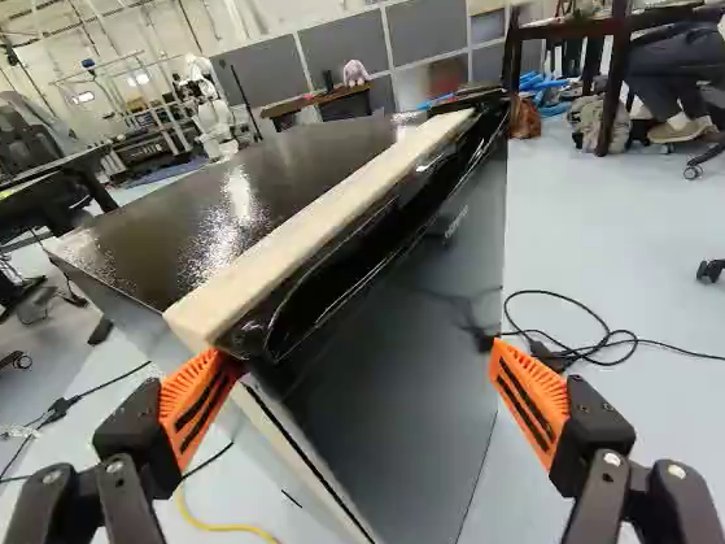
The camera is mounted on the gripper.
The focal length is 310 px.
Q1. Which is nearest the camera out of the spot at 654,517 and the pale strip seen at 317,230?
A1. the spot at 654,517

Q2. distance from camera to the spot at 314,74?
A2. 3.07m

Q3. Between the spot at 554,146 and the spot at 219,243, which is nearer the lens?
A3. the spot at 219,243

Q4. From this vantage point, how far off is the spot at 179,136?
A4. 4.75m

Q5. Could you estimate how far the spot at 42,157 is from the camera?
A5. 1.91m

